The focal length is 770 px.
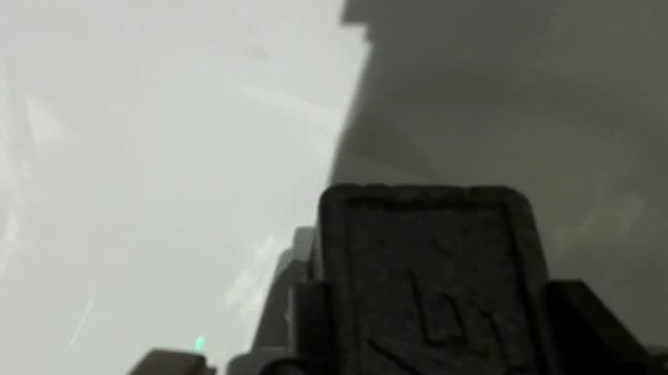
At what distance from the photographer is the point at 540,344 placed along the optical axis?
0.153 meters

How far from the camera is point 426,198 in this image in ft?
0.585

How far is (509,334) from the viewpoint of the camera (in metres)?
0.156

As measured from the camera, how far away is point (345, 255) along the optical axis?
0.165 meters

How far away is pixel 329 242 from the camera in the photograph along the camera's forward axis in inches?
6.59

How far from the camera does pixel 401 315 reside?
6.16 inches

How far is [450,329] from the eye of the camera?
0.510 feet

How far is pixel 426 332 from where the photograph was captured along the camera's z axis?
0.154 meters

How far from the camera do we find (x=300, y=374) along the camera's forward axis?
12.0 cm
